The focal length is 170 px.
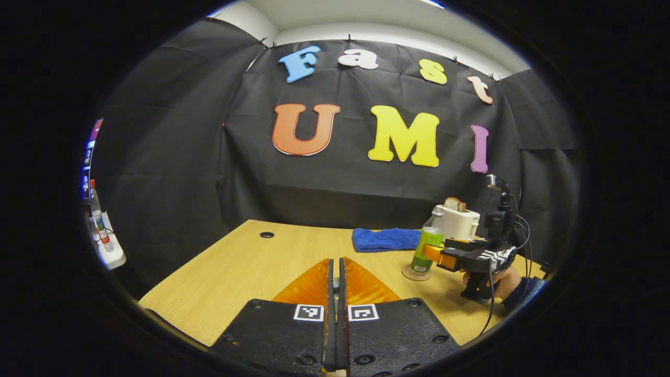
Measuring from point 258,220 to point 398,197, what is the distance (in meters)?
0.61

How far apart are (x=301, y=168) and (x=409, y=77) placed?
781mm

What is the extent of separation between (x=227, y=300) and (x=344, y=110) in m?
0.84

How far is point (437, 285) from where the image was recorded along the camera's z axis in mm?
287

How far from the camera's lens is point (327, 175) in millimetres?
674

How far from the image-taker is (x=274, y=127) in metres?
0.68

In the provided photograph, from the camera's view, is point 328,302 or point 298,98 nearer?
point 328,302

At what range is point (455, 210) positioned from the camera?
0.54 m

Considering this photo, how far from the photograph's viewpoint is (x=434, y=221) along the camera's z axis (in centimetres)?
32.3

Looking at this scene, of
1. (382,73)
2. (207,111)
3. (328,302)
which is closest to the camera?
(328,302)

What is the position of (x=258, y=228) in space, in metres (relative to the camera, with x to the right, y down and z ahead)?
(-0.298, 0.160, 0.591)

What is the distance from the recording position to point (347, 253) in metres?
0.47

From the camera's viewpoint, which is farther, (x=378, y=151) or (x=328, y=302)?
(x=378, y=151)

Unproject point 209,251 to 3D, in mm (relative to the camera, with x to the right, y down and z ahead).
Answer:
(-347, 186, 341)

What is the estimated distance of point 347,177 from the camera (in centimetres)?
67.2

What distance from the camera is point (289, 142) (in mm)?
679

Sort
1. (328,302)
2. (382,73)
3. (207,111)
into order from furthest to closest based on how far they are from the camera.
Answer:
(382,73) > (207,111) > (328,302)

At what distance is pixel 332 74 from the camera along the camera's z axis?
66.0 cm

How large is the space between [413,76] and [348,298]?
1025mm

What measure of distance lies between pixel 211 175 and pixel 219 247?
0.43 meters

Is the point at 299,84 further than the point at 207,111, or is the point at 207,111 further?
the point at 299,84

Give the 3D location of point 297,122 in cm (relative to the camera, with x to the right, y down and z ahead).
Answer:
(-17.1, -35.8, 68.4)

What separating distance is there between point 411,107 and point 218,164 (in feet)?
3.16
